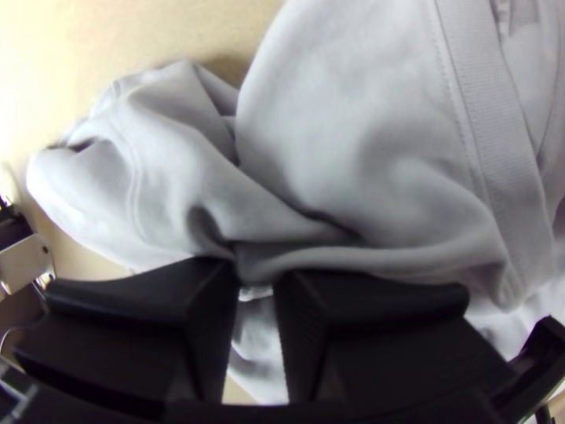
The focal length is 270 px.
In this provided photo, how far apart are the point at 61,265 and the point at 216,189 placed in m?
0.218

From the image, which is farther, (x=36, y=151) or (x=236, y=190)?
(x=36, y=151)

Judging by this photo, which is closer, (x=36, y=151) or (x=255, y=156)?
(x=255, y=156)

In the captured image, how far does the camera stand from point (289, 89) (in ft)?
0.242

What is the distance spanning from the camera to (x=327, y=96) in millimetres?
72

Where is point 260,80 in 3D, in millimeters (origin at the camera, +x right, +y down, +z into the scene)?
(-6, -39, 73)

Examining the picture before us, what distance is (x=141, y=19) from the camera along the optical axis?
0.089 metres

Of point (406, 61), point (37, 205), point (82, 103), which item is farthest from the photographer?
point (37, 205)

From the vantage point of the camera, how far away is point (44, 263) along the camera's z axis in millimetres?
182

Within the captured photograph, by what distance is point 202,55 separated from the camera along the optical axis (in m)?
0.092

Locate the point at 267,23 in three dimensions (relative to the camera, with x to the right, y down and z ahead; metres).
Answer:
(-0.004, -0.070, 0.082)

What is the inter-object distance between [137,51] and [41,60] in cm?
10.6

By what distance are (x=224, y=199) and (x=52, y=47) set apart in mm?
168

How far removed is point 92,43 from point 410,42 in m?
0.152

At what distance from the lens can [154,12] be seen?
0.086 meters

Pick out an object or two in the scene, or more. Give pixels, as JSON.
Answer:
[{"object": "ribbed band", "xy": [502, 157]}]

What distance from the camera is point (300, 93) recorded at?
7.3 centimetres

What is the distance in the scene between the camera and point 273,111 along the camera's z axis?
0.252 ft
